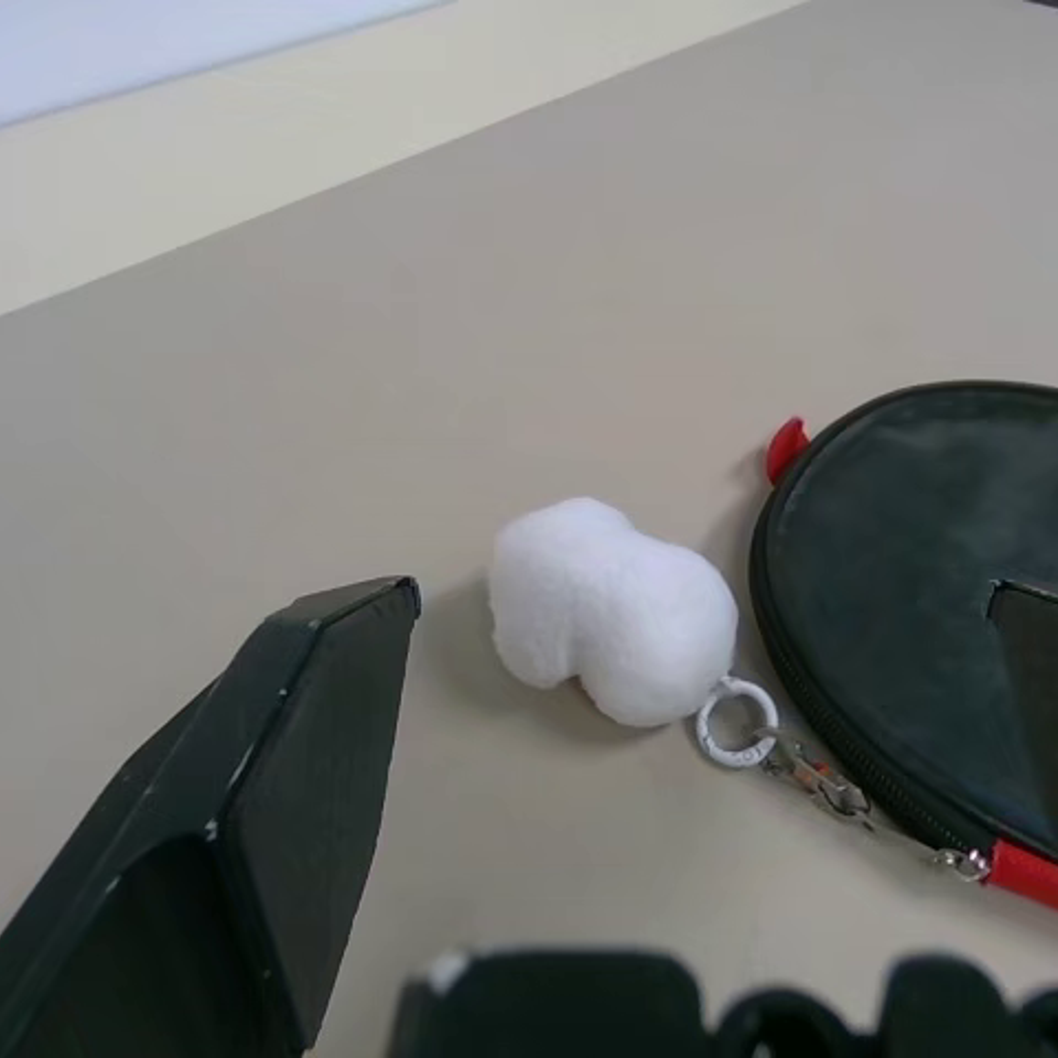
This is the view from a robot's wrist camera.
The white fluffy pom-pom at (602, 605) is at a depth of 197 millimeters.
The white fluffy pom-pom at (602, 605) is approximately 38 millimeters in width.
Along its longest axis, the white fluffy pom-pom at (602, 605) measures 63 millimeters.
